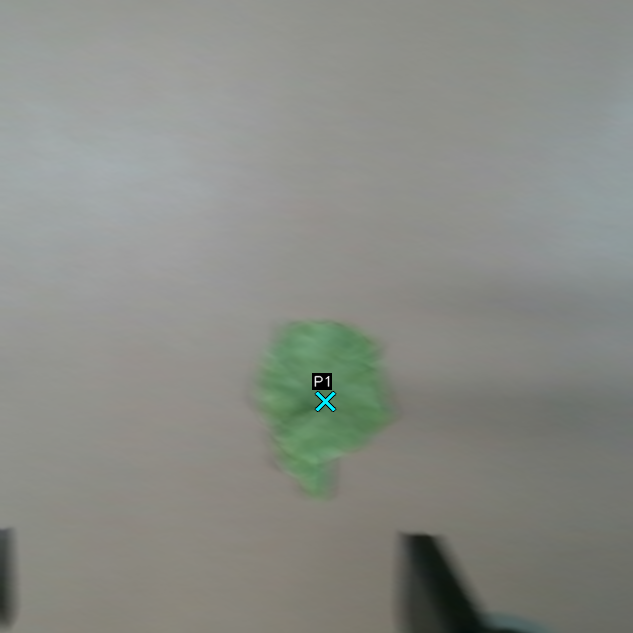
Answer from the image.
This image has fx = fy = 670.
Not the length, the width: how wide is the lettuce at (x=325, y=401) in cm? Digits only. 10.7
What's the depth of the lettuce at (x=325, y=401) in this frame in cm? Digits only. 55.0
